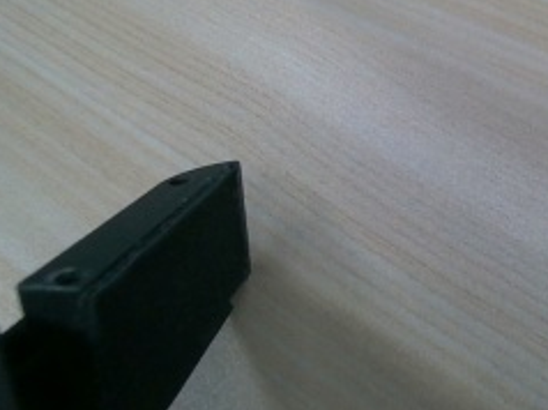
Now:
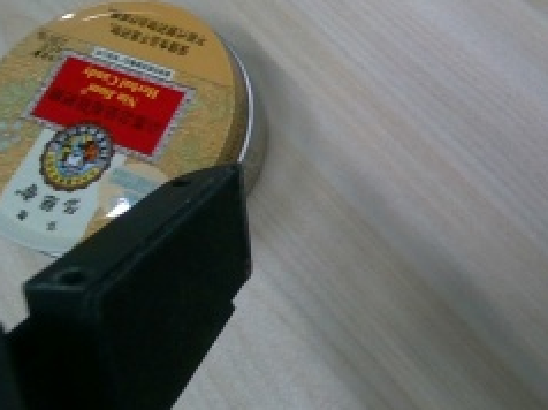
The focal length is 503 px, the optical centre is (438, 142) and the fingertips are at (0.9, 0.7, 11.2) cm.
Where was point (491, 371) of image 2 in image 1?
out of view
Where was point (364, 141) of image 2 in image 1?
[49, 178]
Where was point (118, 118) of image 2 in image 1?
out of view
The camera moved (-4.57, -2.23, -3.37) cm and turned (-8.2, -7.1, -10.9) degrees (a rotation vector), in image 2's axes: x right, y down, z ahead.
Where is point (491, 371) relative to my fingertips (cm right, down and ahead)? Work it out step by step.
In image 1: out of view, so can't triangulate
Estimated depth ≈ 12.5 cm
Right of the camera = (x − centre x) × depth ÷ focal length = (491 − 438) × 12.5 ÷ 503 = 1.3 cm
Down from the camera = (y − centre y) × depth ÷ focal length = (371 − 142) × 12.5 ÷ 503 = 5.7 cm
Offset = (right, down, depth) − fingertips = (1.3, 5.7, 12.5) − (0.9, 0.7, 11.2) = (0.4, 5.0, 1.3) cm
Between the fingers? no
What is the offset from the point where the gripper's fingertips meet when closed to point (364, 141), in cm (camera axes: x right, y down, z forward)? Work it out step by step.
In image 1: (49, 178)
Lens distortion: small
Corrected for the turn = (49, 178) rotated by (8.2, 7.1, 10.9) degrees = (144, 43)
Shift in x = 144 − 364 = -220 px
Pixels from centre = 144 − 438 = -294 px
Depth = (focal length × move right − pixels from centre × move ahead) ÷ shift = (503 × (-4.57) − (-294) × (-3.37)) ÷ (-220) = (-2298.71 − 990.78) ÷ (-220) = -3289.49 ÷ (-220) = 15.0 cm
Right of the camera = (x − centre x) × depth ÷ focal length = (364 − 438) × 15.0 ÷ 503 = -2.2 cm
Down from the camera = (y − centre y) × depth ÷ focal length = (141 − 142) × 15.0 ÷ 503 = 0.0 cm
Offset = (right, down, depth) − fingertips = (-2.2, 0.0, 15.0) − (0.9, 0.7, 11.2) = (-3.1, -0.7, 3.8) cm
Between the fingers? no
